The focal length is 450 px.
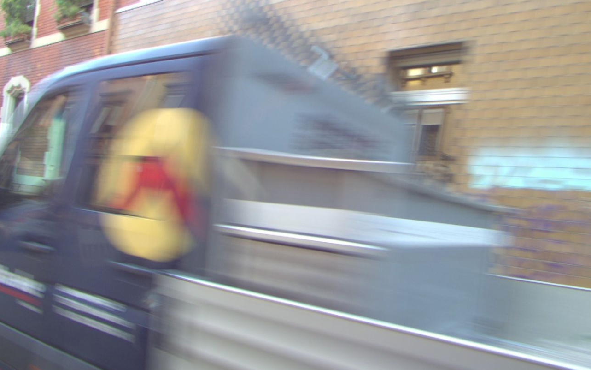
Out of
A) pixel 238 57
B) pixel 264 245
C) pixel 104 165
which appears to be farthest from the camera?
pixel 104 165

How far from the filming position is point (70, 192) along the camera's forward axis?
2.40 metres

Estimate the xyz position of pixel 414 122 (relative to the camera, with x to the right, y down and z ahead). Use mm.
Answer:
(853, -432, 3227)

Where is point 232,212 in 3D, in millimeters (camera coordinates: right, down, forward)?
(-210, 93, 1565)

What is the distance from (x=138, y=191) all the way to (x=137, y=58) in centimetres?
62

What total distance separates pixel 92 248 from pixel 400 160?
6.50ft

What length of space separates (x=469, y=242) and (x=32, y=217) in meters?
2.33

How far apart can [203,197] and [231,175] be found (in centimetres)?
23

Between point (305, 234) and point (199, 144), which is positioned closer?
point (305, 234)

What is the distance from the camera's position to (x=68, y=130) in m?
2.50

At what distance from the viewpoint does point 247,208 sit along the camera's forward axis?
1.74 metres

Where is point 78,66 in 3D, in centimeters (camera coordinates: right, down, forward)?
(-115, -60, 263)

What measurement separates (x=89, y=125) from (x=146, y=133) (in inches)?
17.4

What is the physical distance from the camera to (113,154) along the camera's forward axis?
7.11ft

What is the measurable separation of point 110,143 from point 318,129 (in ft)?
3.16

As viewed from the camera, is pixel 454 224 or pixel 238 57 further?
pixel 454 224

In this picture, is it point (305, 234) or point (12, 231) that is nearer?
point (305, 234)

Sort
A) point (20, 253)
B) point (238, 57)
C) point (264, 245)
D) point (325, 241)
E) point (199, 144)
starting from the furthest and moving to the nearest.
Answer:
point (20, 253) > point (199, 144) > point (238, 57) > point (264, 245) > point (325, 241)

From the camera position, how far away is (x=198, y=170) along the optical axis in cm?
199

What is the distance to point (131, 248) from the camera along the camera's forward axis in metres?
2.05

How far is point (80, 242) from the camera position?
226 cm

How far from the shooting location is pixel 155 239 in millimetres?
1976

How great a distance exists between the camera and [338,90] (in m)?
2.45
